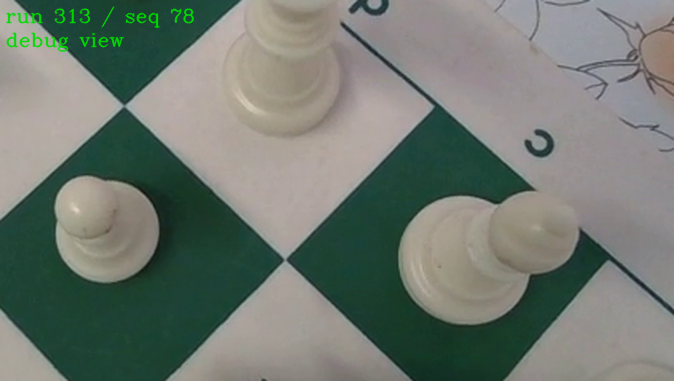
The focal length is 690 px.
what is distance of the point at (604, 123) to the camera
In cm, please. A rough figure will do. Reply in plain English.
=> In this image, the depth of the point at (604, 123) is roughly 12 cm.
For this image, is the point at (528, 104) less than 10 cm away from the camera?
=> No
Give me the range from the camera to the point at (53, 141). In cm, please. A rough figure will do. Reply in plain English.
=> The picture puts the point at (53, 141) at a depth of 11 cm.
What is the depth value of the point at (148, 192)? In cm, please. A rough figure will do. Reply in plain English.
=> In camera coordinates, the point at (148, 192) has a depth of 11 cm.
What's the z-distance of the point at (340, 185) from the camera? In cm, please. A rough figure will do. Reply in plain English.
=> The camera is separated from the point at (340, 185) by 11 cm.
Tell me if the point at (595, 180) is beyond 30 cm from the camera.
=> No
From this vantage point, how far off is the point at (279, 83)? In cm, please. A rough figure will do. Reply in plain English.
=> Seen from the camera, the point at (279, 83) lies at a depth of 10 cm.
